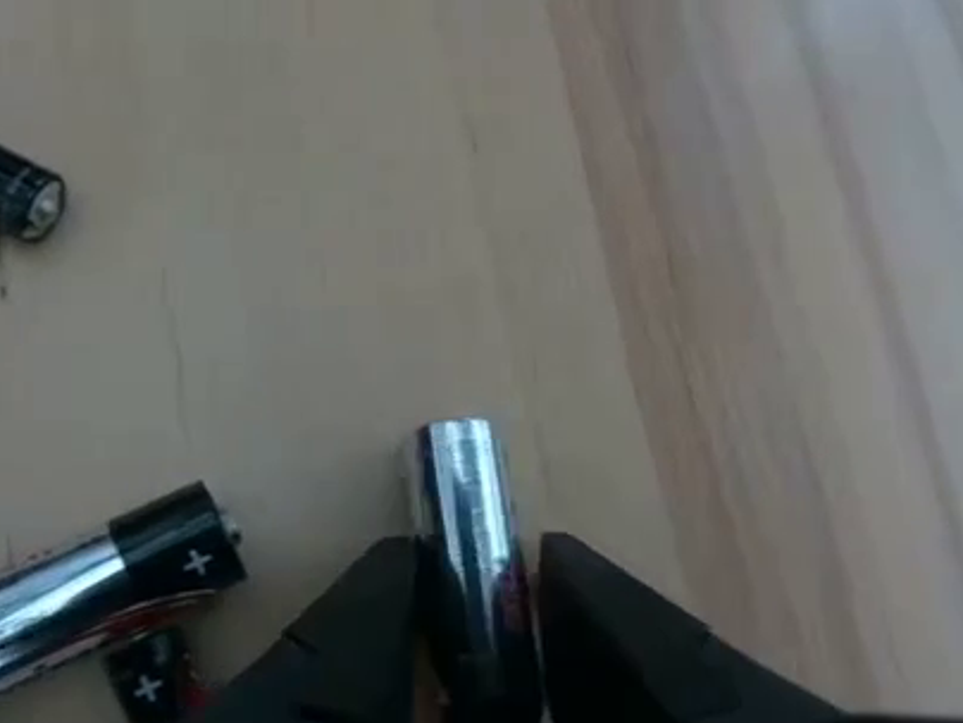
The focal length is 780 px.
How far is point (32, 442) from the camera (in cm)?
9.8
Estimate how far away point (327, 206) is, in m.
0.111
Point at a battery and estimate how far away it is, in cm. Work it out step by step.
Pixel: (470, 600)
Opposite edges: (432, 620), (529, 608)
Size in the image = √((529 − 432)² + (620 − 608)²) = 98 px
True size ≈ 1.1 cm
Depth = focal length × true size ÷ size in the image = 780 × 1.1 ÷ 98 = 8.8 cm
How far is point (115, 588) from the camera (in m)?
0.086
